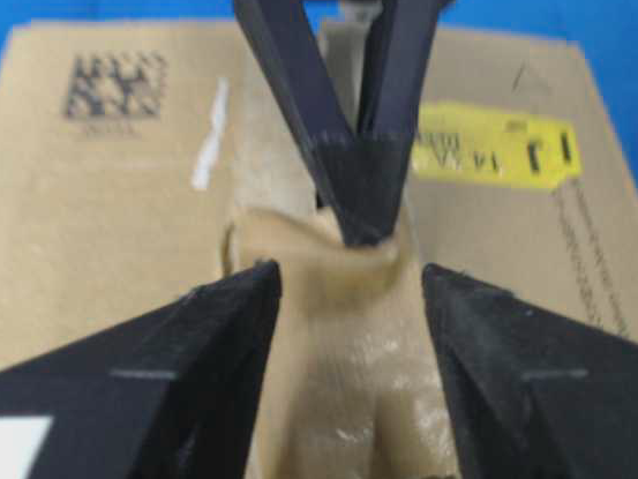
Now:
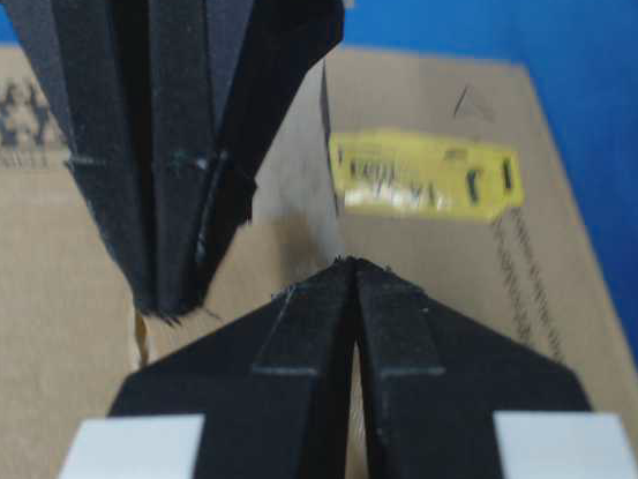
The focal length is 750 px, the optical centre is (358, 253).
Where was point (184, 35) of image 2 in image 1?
moved
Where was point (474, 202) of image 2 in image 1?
[535, 172]
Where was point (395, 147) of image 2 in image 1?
[458, 119]
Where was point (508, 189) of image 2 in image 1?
[566, 161]
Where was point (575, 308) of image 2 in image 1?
[633, 273]
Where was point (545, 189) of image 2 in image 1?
[602, 161]
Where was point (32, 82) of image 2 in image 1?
[117, 58]
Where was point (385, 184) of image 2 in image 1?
[450, 153]
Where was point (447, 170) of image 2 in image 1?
[508, 141]
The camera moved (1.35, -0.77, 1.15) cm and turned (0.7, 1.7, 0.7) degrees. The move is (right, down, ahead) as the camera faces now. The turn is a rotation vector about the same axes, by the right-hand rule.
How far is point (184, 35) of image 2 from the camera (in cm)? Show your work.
In image 1: it moved, so can't triangulate
Depth ≈ 11.0 cm
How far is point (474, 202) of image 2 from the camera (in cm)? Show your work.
In image 1: (535, 172)
Lens distortion: small
Without the rotation = (535, 172) rotated by (-0.7, -1.7, -0.7) degrees = (511, 180)
Parallax in x = 511 - 474 = 37 px
Pixels from centre = 511 - 358 = 153 px
Depth = (focal length × move right - pixels from centre × move ahead) / parallax = (750 × 1.35 - 153 × 1.15) / 37 = (1012.5 - 175.95) / 37 = 836.55 / 37 = 22.6 cm
